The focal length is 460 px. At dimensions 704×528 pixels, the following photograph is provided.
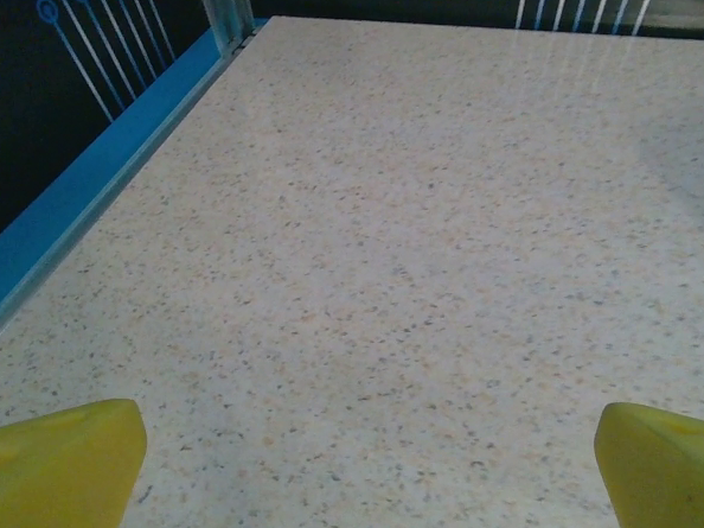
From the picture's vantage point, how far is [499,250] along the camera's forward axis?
281 mm

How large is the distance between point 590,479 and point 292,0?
54.3 centimetres

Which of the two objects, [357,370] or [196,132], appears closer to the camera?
[357,370]

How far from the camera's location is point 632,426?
0.265 feet

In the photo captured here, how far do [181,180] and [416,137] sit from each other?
183mm

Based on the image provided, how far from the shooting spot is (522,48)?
43.2 cm

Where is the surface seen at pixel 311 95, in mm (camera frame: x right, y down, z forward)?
(-36, -150, 410)

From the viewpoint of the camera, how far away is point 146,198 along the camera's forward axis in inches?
13.40

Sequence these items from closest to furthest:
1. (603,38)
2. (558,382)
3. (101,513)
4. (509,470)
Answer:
(101,513)
(509,470)
(558,382)
(603,38)

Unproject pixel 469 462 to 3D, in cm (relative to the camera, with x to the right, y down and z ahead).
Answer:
(5.3, 8.9, 20.7)

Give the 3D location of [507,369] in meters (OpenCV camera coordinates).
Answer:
(0.079, 0.053, 0.232)

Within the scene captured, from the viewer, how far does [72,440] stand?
75 millimetres

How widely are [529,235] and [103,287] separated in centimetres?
26.9

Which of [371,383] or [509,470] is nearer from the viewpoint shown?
[509,470]

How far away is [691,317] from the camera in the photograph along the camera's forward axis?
0.241 metres

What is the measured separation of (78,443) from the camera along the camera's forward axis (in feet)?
0.249

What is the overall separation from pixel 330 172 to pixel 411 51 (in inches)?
7.47

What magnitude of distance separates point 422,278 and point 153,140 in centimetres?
26.7

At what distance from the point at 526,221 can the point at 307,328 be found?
15.5cm

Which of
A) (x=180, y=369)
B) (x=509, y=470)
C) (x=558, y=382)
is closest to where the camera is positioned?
(x=509, y=470)

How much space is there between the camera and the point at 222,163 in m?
0.359

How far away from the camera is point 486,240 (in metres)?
0.287
